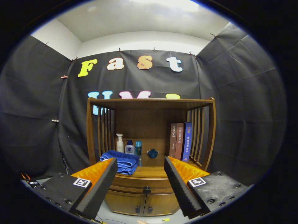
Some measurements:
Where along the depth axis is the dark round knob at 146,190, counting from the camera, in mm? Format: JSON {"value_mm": 323}
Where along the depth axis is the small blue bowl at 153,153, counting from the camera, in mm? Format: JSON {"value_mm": 587}
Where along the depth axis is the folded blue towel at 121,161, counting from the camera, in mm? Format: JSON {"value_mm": 409}
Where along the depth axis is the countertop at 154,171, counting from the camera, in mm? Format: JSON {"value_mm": 413}
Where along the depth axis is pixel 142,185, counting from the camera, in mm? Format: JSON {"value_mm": 335}
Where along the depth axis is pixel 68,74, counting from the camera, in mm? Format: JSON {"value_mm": 1069}
